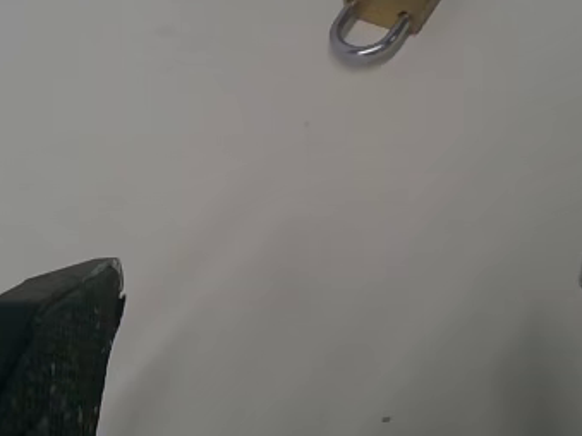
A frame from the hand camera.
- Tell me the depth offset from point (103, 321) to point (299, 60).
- About 0.086 m.
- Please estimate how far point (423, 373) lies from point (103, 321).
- Best guess: 0.066 m.
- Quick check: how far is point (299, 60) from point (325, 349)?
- Just about 0.082 m.
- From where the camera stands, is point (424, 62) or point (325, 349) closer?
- Point (325, 349) is closer.
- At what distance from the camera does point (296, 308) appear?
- Its depth is about 0.147 m.
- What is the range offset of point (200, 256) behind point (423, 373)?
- Just about 0.024 m.
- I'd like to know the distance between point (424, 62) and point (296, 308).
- Around 0.074 m, point to point.
